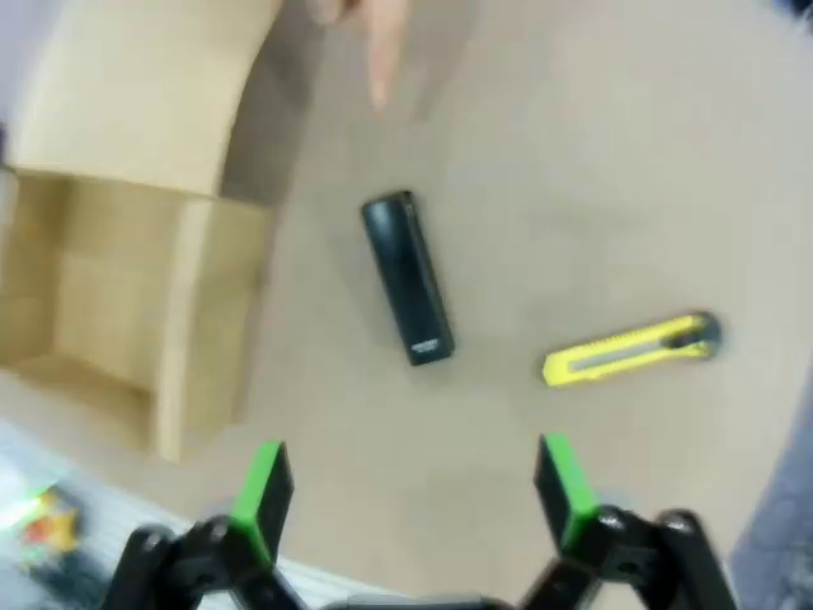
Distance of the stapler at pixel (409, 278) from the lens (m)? 0.283 meters.
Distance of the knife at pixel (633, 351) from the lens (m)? 0.310 meters.
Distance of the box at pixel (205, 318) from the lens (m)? 0.281 meters.
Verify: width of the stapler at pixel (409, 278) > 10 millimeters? Yes.
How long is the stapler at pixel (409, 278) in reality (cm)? 11.0 centimeters.
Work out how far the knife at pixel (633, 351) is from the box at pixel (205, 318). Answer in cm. 30.0 centimeters.
